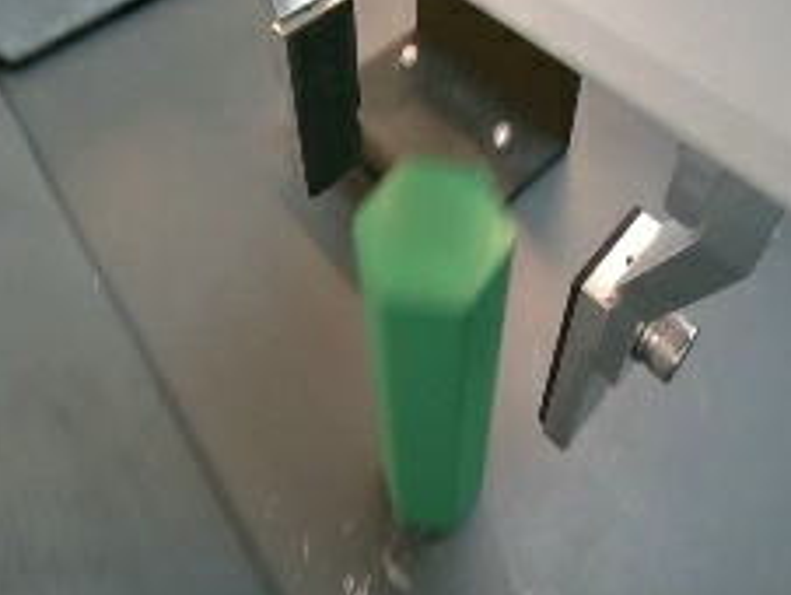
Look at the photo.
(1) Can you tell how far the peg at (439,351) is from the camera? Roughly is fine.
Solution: It's about 14 centimetres away.
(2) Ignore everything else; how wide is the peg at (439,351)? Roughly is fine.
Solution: My estimate is 3 centimetres.
